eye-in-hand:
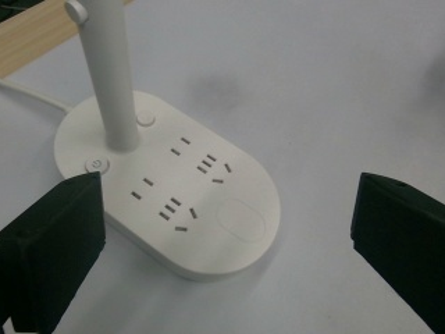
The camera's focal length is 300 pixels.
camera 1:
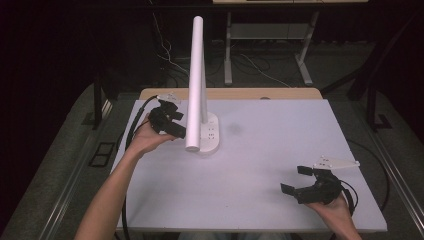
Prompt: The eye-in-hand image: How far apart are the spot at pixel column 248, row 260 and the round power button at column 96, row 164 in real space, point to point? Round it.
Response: roughly 5 inches

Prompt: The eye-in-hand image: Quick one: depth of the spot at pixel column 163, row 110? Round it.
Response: roughly 9 inches

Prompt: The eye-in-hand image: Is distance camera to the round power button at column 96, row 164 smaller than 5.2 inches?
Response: no

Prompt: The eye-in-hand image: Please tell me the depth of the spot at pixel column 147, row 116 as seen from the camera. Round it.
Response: roughly 9 inches

